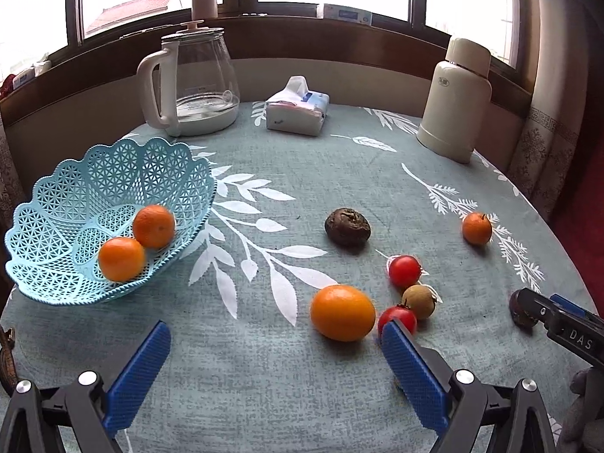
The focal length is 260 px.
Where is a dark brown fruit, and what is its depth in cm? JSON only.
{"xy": [346, 228], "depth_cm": 22.7}
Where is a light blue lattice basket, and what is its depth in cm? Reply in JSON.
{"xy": [92, 198], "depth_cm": 25.0}
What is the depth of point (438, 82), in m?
0.340
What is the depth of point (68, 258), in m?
0.207
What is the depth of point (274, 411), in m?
0.136
